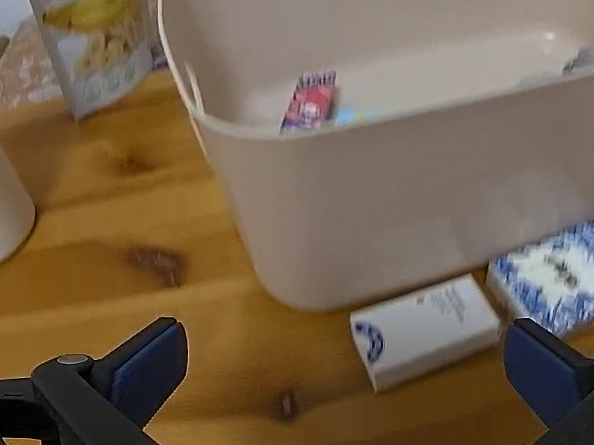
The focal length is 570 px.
To bring the beige plastic tub at (430, 10) to the horizontal middle of the image, push it to the left.
In image terms, the vertical direction the beige plastic tub at (430, 10) must move to reach the white box at (409, 336) is down.
toward the beige plastic tub at (430, 10), the camera-relative depth direction for the white box at (409, 336): farther
